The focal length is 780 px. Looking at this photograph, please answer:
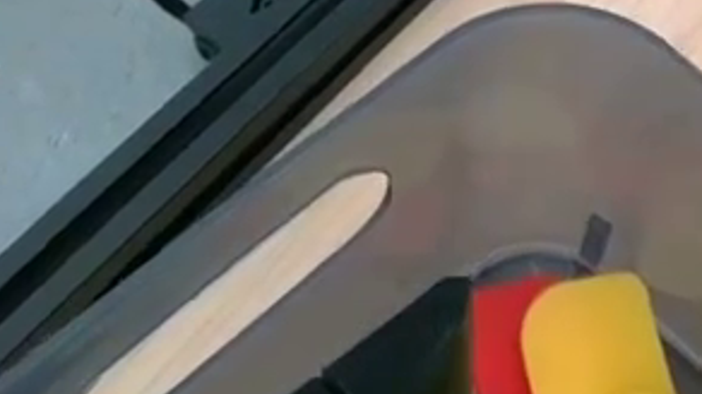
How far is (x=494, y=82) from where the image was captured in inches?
7.70

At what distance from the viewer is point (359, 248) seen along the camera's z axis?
18.7cm

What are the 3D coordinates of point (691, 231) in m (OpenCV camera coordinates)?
(0.079, 0.008, 0.171)

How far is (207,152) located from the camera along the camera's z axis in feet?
0.613

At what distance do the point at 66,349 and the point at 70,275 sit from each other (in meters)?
0.017

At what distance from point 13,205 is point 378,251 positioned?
112.5 cm

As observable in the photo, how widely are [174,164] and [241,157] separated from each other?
15 mm

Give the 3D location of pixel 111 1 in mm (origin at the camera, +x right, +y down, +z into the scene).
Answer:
(-369, -313, 1325)

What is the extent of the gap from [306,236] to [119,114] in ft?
3.620

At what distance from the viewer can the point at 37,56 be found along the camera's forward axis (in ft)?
4.283

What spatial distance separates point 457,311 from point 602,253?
0.093m

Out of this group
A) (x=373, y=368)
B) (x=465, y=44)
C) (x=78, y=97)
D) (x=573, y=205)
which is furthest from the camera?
(x=78, y=97)

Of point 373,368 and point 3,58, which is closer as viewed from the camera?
point 373,368

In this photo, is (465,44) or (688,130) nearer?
(688,130)

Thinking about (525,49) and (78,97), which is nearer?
(525,49)

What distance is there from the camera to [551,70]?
19.4 centimetres

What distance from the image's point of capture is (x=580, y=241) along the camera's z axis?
0.576 ft

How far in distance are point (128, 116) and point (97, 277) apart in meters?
1.091

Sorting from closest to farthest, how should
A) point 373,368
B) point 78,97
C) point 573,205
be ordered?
point 373,368, point 573,205, point 78,97

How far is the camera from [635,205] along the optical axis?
17.6 centimetres

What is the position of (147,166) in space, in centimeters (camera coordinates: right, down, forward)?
(-4.4, -0.7, 18.7)

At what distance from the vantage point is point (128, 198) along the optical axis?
185 mm

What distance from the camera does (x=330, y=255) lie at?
187 mm
